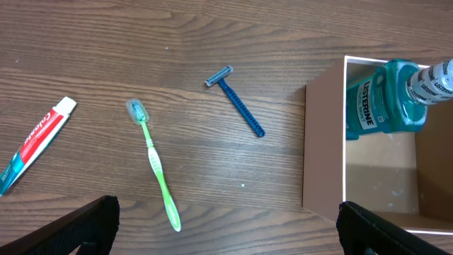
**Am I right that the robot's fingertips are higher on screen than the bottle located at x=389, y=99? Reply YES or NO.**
NO

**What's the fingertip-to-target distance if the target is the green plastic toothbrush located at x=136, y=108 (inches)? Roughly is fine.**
10in

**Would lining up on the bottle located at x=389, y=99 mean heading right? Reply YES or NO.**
YES

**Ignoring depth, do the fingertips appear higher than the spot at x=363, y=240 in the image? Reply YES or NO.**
YES

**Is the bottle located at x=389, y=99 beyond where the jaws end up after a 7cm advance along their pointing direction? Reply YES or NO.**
YES

